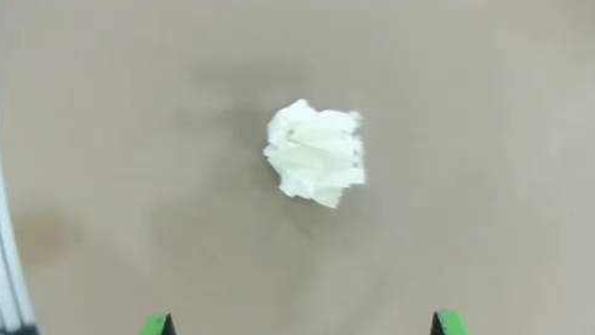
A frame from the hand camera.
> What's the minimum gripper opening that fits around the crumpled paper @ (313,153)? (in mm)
67 millimeters wide.
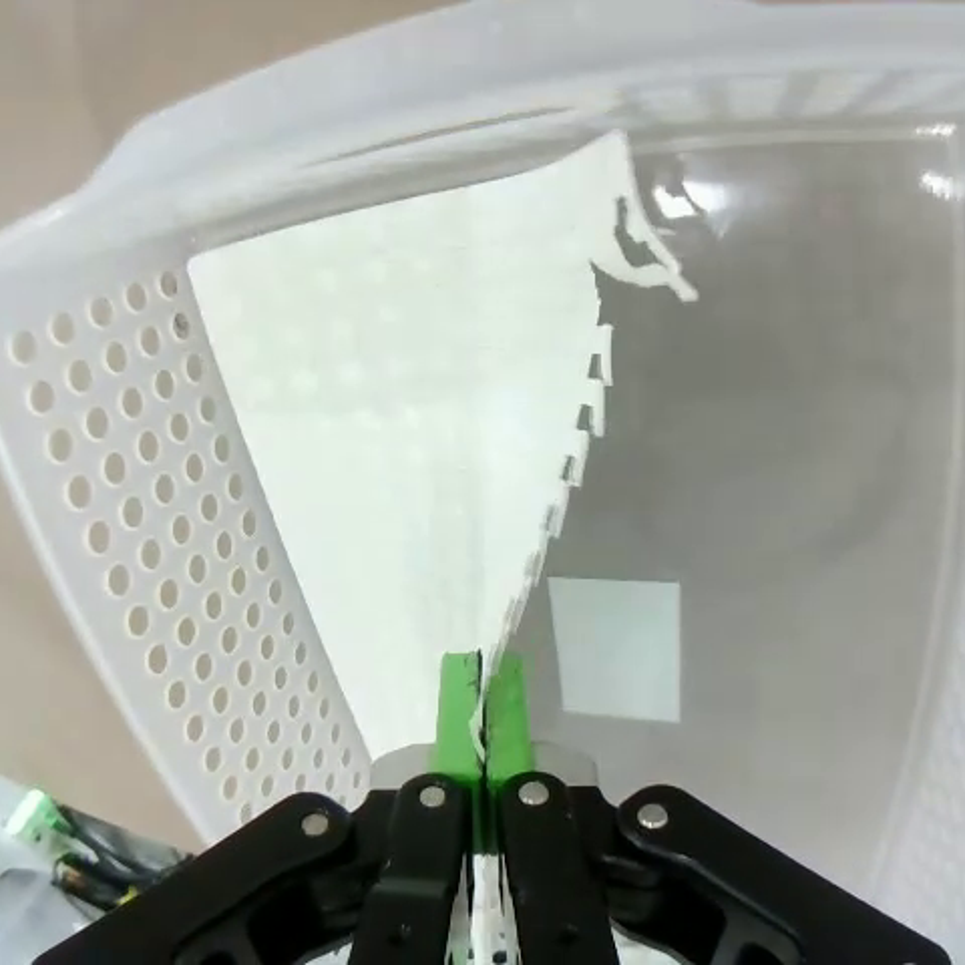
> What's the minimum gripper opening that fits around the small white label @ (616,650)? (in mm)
36 millimeters wide.
